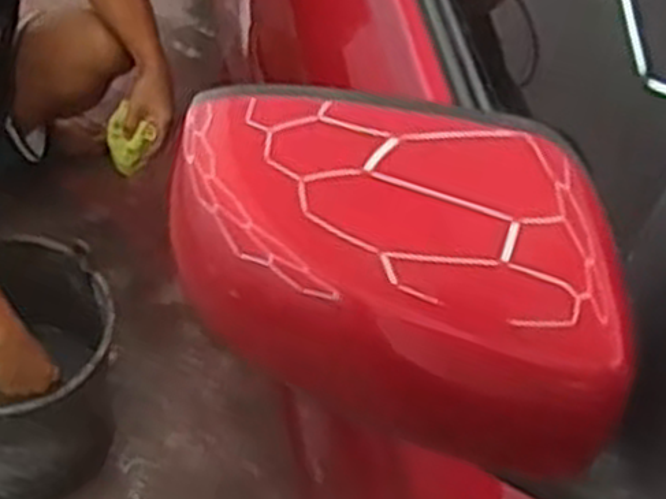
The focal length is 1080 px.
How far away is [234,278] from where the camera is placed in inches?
23.41

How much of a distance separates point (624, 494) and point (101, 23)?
1.352 metres

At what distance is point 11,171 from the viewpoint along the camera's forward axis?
77.61 inches

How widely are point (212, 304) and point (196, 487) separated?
3.702 feet

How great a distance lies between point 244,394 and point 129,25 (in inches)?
24.52

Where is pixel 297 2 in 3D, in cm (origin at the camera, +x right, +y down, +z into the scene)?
(-3.7, -25.4, 109.9)

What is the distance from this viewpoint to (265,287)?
601 mm

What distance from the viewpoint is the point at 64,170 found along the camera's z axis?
1992mm

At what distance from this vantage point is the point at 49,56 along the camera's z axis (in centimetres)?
169.4

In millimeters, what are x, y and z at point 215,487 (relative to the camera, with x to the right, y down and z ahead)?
(-183, 366, 1665)

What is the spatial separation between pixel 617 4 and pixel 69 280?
2.615 ft

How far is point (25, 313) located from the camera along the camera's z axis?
1.498 meters

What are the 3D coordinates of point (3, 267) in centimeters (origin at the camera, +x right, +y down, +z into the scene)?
(-46.6, 2.6, 148.0)

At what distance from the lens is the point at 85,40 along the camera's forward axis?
170.4 cm

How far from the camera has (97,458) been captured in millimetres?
1616

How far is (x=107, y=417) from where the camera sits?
1.628 m
